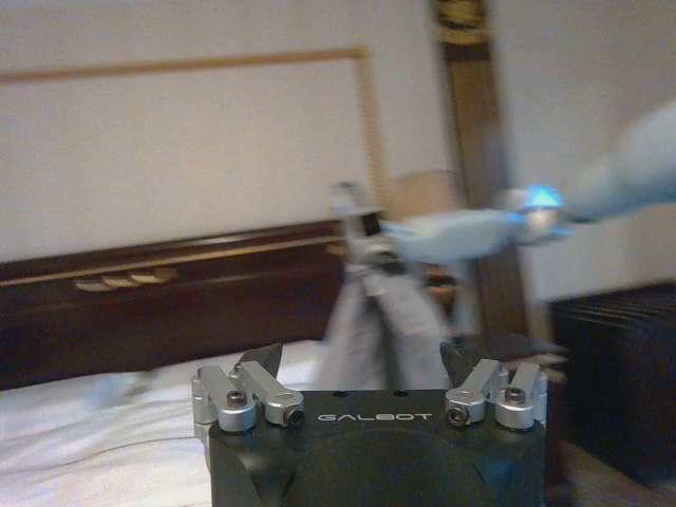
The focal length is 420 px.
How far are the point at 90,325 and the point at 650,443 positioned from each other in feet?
7.640

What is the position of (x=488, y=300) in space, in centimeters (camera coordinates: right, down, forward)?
(74.1, 20.9, 206.6)

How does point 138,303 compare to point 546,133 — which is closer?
point 138,303

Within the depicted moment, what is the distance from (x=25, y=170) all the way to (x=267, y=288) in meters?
1.154

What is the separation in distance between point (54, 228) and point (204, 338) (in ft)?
2.668

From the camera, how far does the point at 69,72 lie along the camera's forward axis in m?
1.790

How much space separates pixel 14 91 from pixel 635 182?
2.235 metres

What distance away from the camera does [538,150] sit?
2187 millimetres

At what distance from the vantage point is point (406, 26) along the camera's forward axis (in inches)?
81.33

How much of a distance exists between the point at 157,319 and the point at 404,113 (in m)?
1.475

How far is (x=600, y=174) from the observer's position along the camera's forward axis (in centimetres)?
55.9

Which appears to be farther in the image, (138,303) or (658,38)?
(658,38)

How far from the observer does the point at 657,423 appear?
170.6 cm

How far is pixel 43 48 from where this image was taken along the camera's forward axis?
177.8 cm

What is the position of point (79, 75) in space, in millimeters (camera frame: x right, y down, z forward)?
(-1137, -801, 1800)

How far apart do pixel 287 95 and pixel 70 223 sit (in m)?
1.126

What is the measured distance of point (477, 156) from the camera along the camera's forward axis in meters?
2.076

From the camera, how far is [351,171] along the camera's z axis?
1.990 m

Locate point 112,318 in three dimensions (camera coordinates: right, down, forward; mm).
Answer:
(-919, 243, 1670)

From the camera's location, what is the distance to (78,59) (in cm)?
180.0
